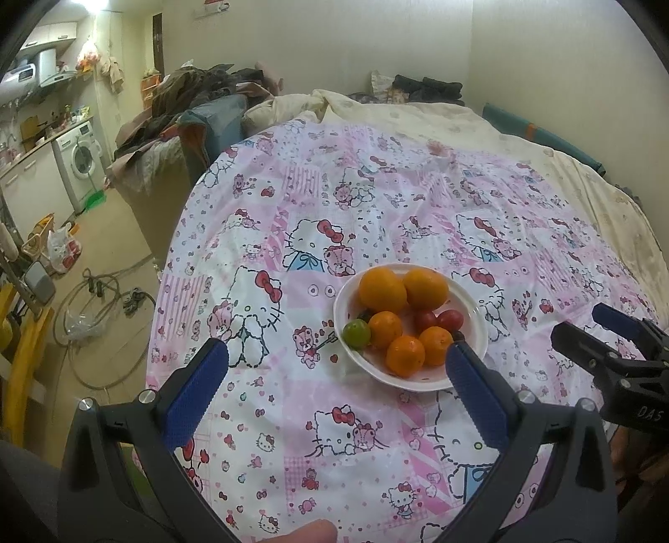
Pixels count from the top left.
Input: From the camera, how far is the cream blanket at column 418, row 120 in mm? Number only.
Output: 1081
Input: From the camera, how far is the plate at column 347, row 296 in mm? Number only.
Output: 324
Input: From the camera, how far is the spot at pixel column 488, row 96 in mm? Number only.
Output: 1178
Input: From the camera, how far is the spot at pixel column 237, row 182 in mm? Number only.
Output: 464
